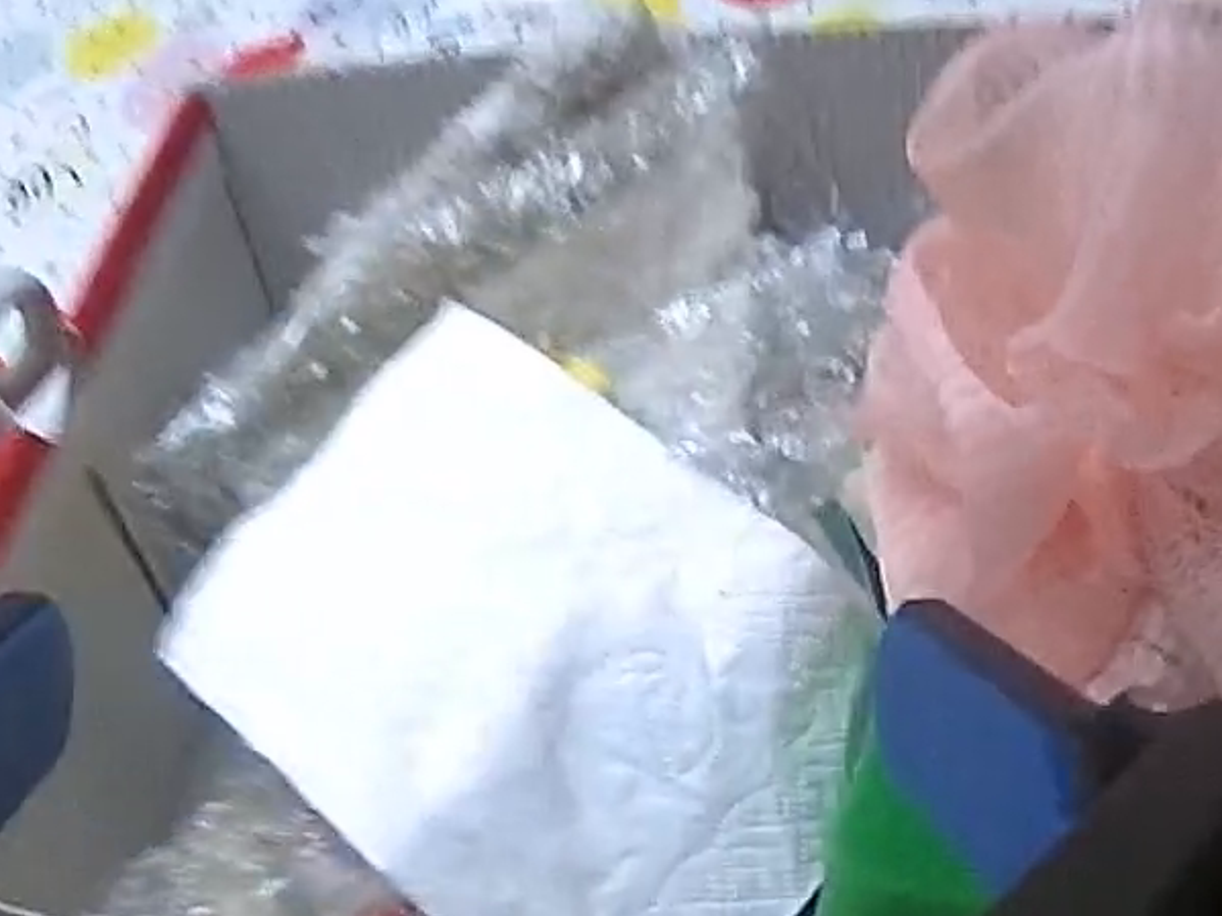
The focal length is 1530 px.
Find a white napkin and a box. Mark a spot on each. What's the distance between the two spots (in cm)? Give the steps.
White napkin: at (531, 655), depth: about 22.7 cm
Box: at (260, 168), depth: about 35.8 cm
Offset across the image: about 10.2 cm
Depth offset = 35.8 - 22.7 = 13.1 cm
Total distance = sqrt(offset across the image^2 + depth offset^2) = sqrt(10.2^2 + 13.1^2) = 16.6 cm
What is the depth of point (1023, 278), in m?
0.169
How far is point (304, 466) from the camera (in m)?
0.290
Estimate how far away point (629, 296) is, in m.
0.285
